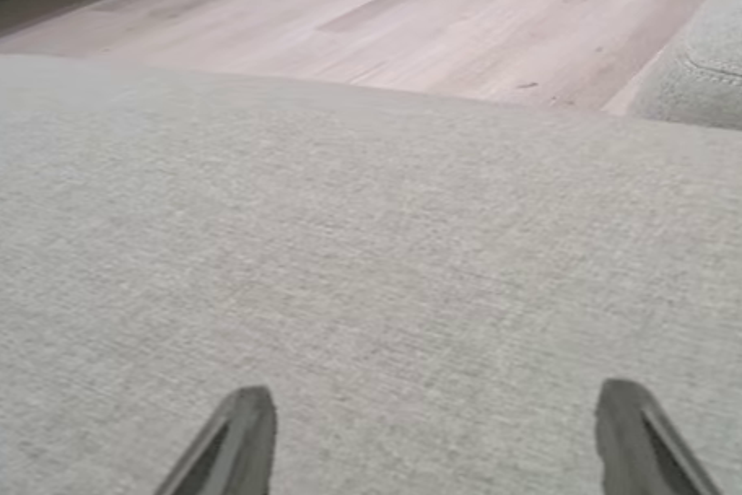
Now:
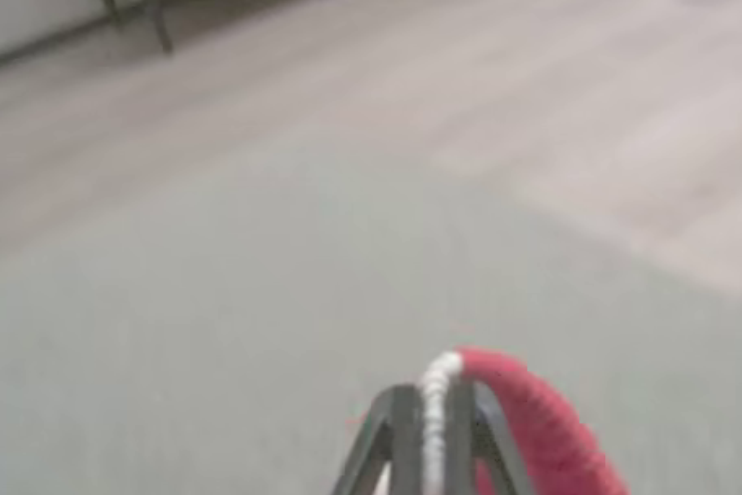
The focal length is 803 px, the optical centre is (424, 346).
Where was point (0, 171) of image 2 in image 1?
out of view
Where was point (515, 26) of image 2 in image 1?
[173, 60]
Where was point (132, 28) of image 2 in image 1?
out of view
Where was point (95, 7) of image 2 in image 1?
out of view
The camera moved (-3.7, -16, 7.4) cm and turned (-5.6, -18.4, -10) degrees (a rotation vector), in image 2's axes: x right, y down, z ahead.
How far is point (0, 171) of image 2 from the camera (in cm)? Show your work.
Same point in image 1: out of view, so can't triangulate
Depth by eye ≈ 145.2 cm
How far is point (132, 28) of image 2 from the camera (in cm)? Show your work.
Same point in image 1: out of view, so can't triangulate
Depth by eye ≈ 193.5 cm
